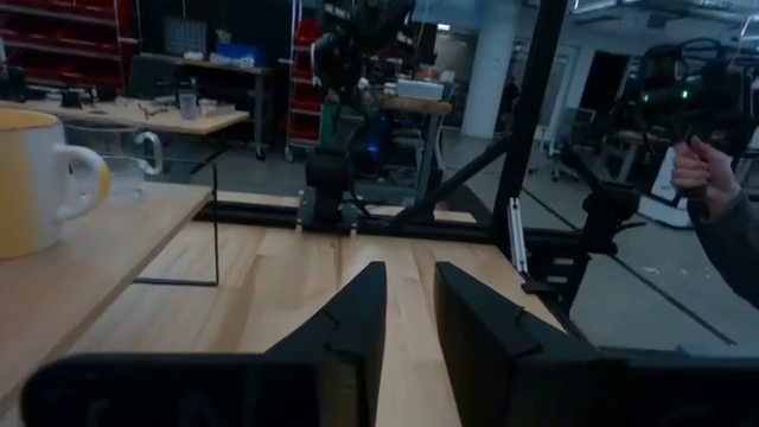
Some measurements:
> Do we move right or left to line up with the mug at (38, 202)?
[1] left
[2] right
1
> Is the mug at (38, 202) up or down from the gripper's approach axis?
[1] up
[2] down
2
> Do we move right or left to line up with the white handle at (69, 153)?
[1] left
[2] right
1
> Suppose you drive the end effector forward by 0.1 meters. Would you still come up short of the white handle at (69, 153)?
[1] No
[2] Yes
2
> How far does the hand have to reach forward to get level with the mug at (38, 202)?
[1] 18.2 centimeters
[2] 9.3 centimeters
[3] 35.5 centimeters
1
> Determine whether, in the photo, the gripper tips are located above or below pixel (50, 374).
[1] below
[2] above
2
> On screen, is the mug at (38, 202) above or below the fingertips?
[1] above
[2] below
1
